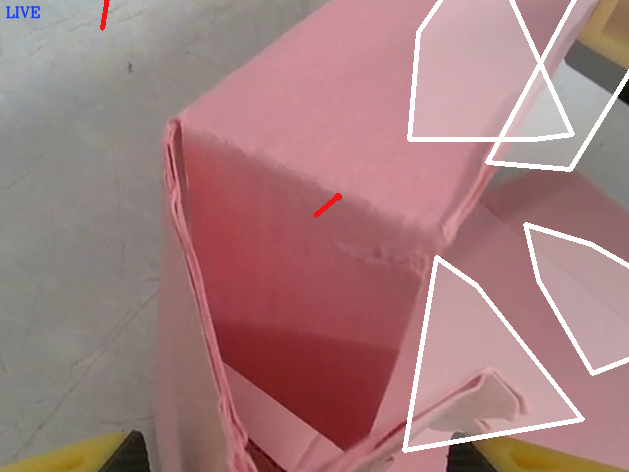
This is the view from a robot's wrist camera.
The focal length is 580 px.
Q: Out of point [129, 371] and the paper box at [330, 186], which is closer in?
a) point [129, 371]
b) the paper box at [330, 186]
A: b
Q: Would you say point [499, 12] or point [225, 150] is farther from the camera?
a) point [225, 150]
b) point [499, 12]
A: b
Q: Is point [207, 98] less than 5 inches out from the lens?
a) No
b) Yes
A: b
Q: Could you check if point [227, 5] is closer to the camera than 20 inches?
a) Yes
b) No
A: a
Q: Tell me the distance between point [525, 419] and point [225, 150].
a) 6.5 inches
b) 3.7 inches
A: a
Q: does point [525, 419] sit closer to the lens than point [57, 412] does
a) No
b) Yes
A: a
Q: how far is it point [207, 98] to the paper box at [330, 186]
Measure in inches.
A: 0.9 inches
